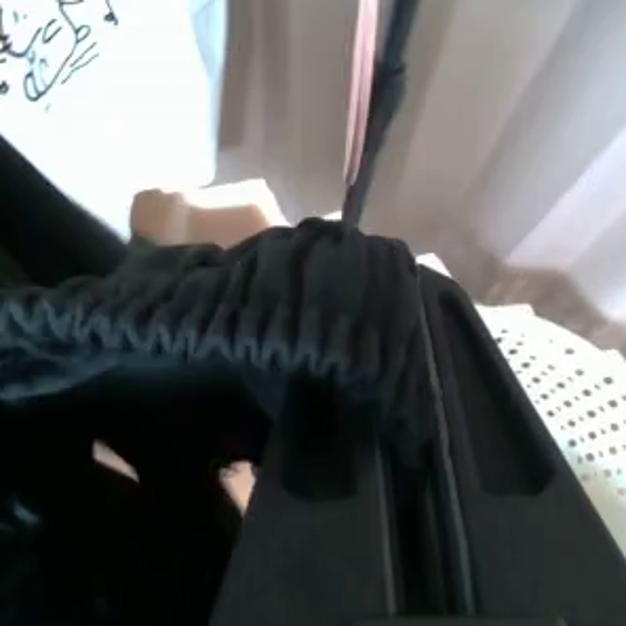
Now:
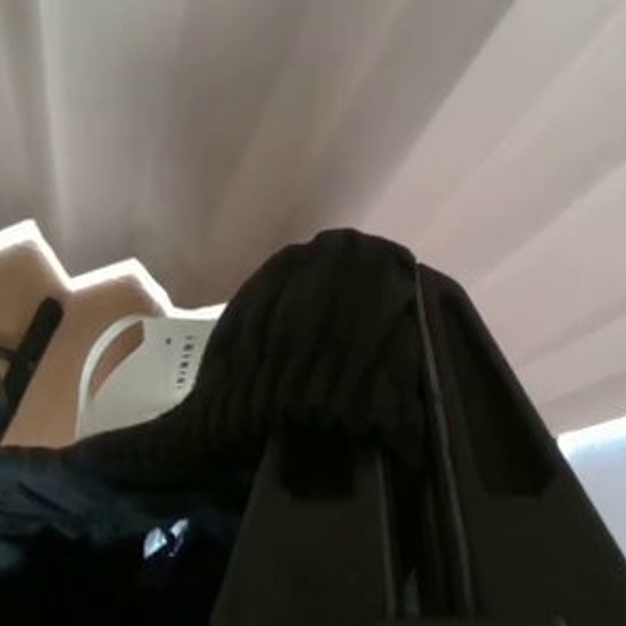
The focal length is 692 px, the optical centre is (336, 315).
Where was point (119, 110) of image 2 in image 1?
[475, 111]
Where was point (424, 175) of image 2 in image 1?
out of view
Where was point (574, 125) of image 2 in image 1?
out of view
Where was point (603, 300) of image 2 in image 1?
out of view
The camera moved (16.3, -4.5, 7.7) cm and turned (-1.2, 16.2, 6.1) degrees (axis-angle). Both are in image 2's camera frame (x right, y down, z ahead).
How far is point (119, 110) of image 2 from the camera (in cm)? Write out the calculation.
In image 1: (475, 111)
Lens distortion: small
Without the rotation = (475, 111) rotated by (1.2, -16.2, -6.1) degrees = (255, 94)
Parallax in x = 255 − 119 = 136 px
Pixels from centre = 255 − 336 = -81 px
Depth = (focal length × move right − pixels from centre × move ahead) / parallax = (692 × 16.3 − (-81) × 7.7) / 136 = (11279.6 − (-623.7)) / 136 = 11903.3 / 136 = 87.5 cm
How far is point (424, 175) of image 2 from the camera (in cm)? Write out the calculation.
In image 1: out of view, so can't triangulate
Depth ≈ 79.1 cm
